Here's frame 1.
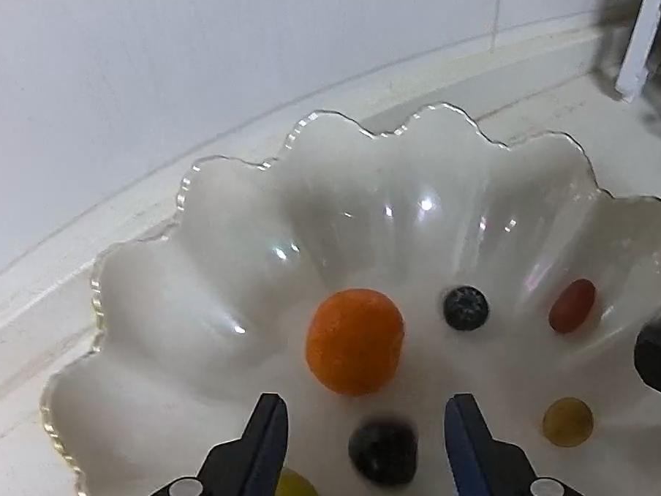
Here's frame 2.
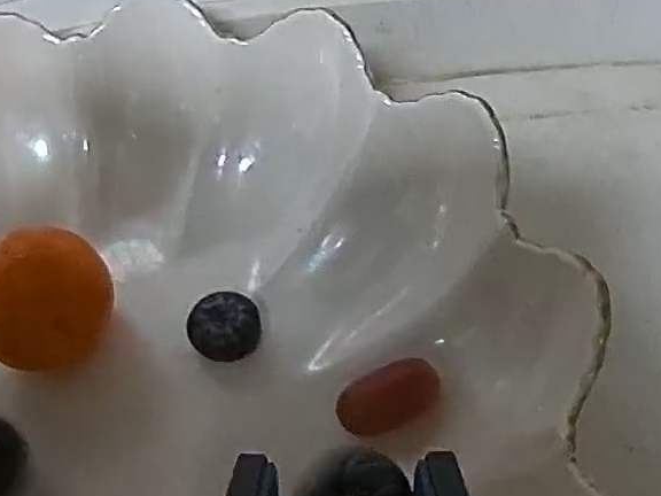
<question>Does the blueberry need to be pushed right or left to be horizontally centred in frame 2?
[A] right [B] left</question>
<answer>[A] right</answer>
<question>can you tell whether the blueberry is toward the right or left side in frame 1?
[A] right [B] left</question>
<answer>[A] right</answer>
